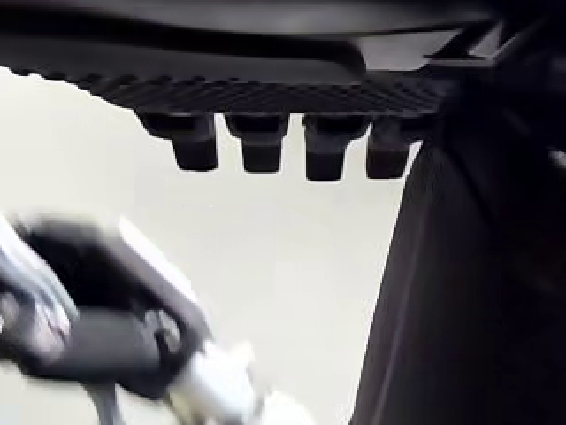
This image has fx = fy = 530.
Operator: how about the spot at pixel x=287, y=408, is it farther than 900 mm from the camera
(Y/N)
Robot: N
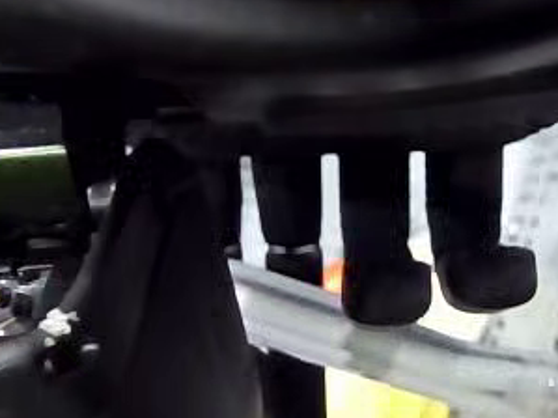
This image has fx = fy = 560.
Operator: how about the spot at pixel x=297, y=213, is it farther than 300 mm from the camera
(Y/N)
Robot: N
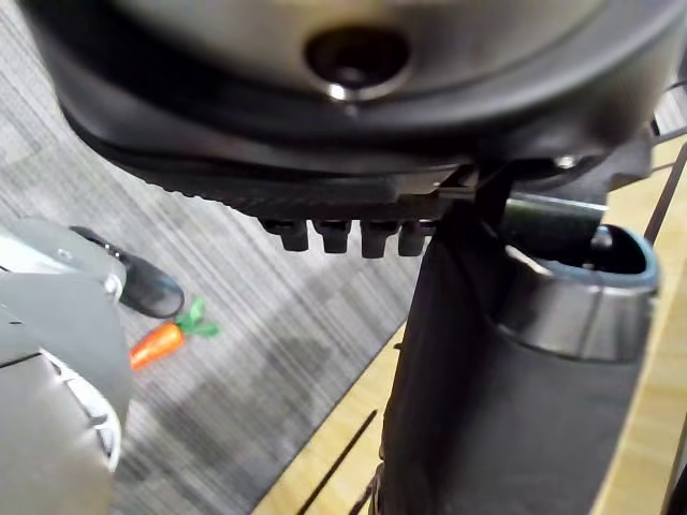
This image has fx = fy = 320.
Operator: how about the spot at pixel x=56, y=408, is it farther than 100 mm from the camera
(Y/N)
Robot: Y
